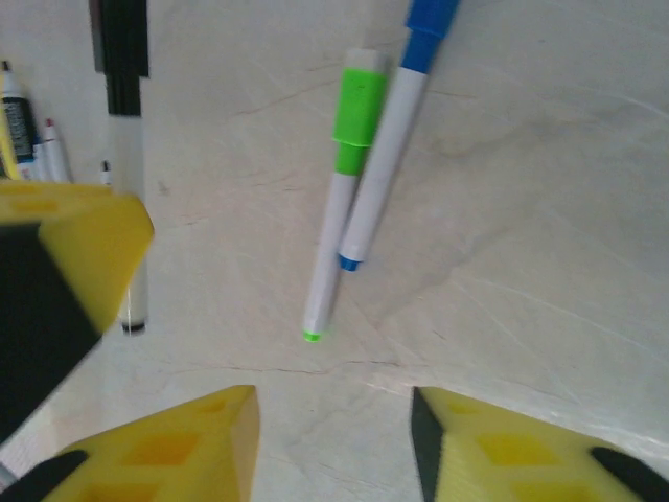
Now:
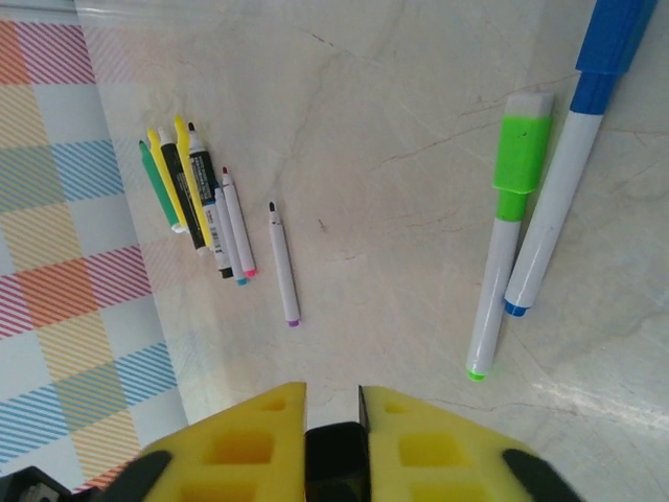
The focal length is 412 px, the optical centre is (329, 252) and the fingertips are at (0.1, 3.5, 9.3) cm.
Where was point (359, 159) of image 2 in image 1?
[205, 114]
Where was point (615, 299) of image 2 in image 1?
[431, 250]
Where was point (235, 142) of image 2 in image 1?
[65, 91]
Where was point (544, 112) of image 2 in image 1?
[378, 68]
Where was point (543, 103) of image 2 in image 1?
[377, 59]
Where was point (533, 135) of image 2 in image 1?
[369, 88]
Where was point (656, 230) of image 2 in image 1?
[464, 184]
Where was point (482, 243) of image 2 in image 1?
[322, 201]
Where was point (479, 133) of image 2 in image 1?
[323, 90]
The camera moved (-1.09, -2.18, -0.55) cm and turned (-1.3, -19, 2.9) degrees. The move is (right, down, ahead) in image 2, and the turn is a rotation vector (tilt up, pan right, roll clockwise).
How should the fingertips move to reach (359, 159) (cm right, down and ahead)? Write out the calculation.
Same point in image 1: (205, 114)
Lens distortion: small
Corrected for the turn = (205, 114) rotated by (1.3, 19, -2.9) degrees = (338, 113)
Disparity in y = 113 − 159 = -46 px
Pixels from centre = 113 − 252 = -139 px
Depth = (focal length × move down − pixels from centre × move ahead) ÷ disparity = (412 × (-2.18) − (-139) × (-0.55)) ÷ (-46) = (-898.16 − 76.45) ÷ (-46) = -974.61 ÷ (-46) = 21.2 cm
Right of the camera = (x − centre x) × depth ÷ focal length = (359 − 329) × 21.2 ÷ 412 = 1.5 cm
Down from the camera = (y − centre y) × depth ÷ focal length = (159 − 252) × 21.2 ÷ 412 = -4.8 cm
From the fingertips = (right, down, depth) − fingertips = (1.5, -4.8, 21.2) − (0.1, 3.5, 9.3) = (1.4, -8.3, 11.9) cm
Would the fingertips close on that exact spot? no
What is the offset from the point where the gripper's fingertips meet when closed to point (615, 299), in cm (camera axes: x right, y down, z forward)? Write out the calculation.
Same point in image 1: (431, 250)
Lens distortion: small
Corrected for the turn = (431, 250) rotated by (1.3, 19, -2.9) degrees = (595, 230)
Disparity in y = 230 − 299 = -69 px
Pixels from centre = 230 − 252 = -22 px
Depth = (focal length × move down − pixels from centre × move ahead) ÷ disparity = (412 × (-2.18) − (-22) × (-0.55)) ÷ (-69) = (-898.16 − 12.1) ÷ (-69) = -910.26 ÷ (-69) = 13.2 cm
Right of the camera = (x − centre x) × depth ÷ focal length = (615 − 329) × 13.2 ÷ 412 = 9.2 cm
Down from the camera = (y − centre y) × depth ÷ focal length = (299 − 252) × 13.2 ÷ 412 = 1.5 cm
From the fingertips = (right, down, depth) − fingertips = (9.2, 1.5, 13.2) − (0.1, 3.5, 9.3) = (9.1, -2.0, 3.9) cm
Would the fingertips close on that exact spot? no
